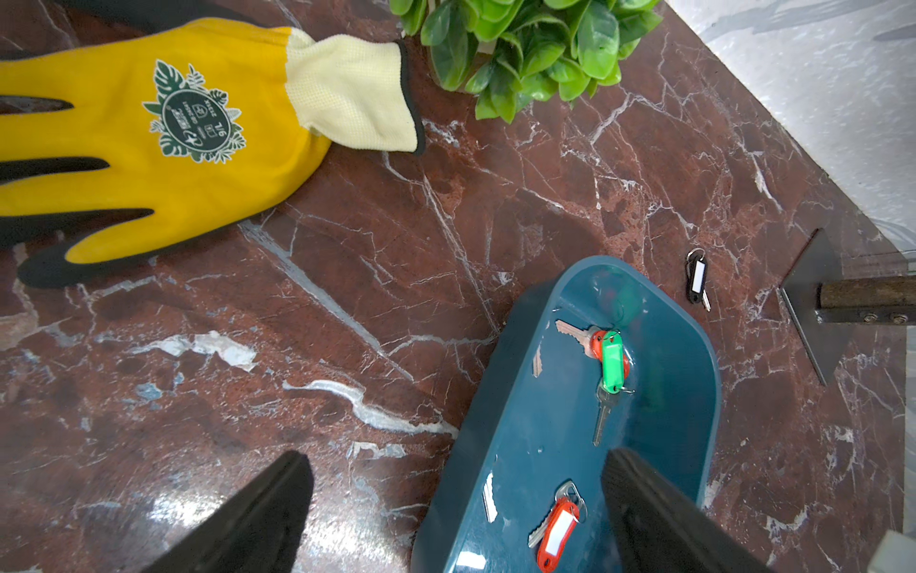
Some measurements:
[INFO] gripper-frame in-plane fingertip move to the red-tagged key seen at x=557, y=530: right: 7.5 centimeters; down: 17.1 centimeters
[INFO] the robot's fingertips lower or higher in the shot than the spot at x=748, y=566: higher
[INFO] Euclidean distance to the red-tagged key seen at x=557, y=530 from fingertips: 20.0 centimeters
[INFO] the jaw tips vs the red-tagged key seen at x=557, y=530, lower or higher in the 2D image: higher
